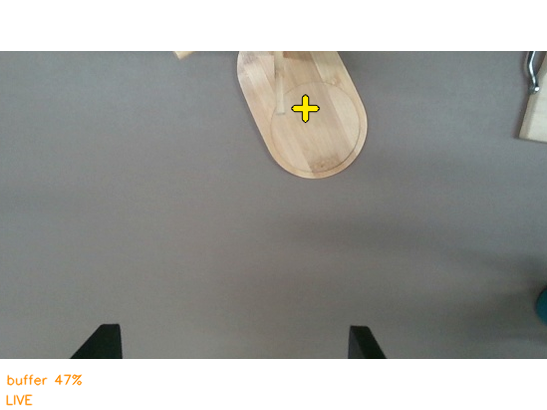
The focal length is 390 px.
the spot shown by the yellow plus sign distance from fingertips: 0.401m
